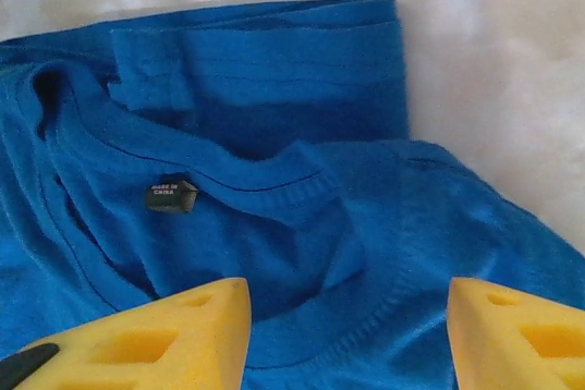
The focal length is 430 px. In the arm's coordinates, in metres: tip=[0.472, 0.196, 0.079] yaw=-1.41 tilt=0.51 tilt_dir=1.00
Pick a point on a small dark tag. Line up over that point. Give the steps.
Small dark tag: pixel (175, 197)
Spot straight below the gripper: (391, 247)
Gap right in the image ≈ -0.087 m
Gap up in the image ≈ 0.004 m
Image right, in the arm's axes = (cos(yaw), sin(yaw)) = (cos(-1.41), sin(-1.41)) = (0.160, -0.987)
Image up, in the arm's axes = (-sin(yaw), cos(yaw)) = (0.987, 0.160)
Move = gap right × image right + gap up × image up = -0.087 × (0.160, -0.987) + 0.004 × (0.987, 0.160) = (-0.010, 0.087) m
Goal = tip + move = (0.472, 0.196) + (-0.010, 0.087) = (0.462, 0.283) m
Distance to move = √((-0.010)² + 0.087²) = 0.088 m
Lined up before moving (within 0.02 m)? 0.088 ≥ 0.02, so no
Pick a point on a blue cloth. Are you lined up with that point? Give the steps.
Blue cloth: pixel (272, 105)
Spot straight below the gripper: (391, 247)
Gap right in the image ≈ -0.050 m
Gap up in the image ≈ 0.040 m
Image right, in the arm's axes = (cos(yaw), sin(yaw)) = (cos(-1.41), sin(-1.41)) = (0.160, -0.987)
Image up, in the arm's axes = (-sin(yaw), cos(yaw)) = (0.987, 0.160)
Move = gap right × image right + gap up × image up = -0.050 × (0.160, -0.987) + 0.040 × (0.987, 0.160) = (0.031, 0.056) m
Goal = tip + move = (0.472, 0.196) + (0.031, 0.056) = (0.503, 0.252) m
Distance to move = √(0.031² + 0.056²) = 0.064 m
Lined up (within 0.02 m)? 0.064 ≥ 0.02, so no
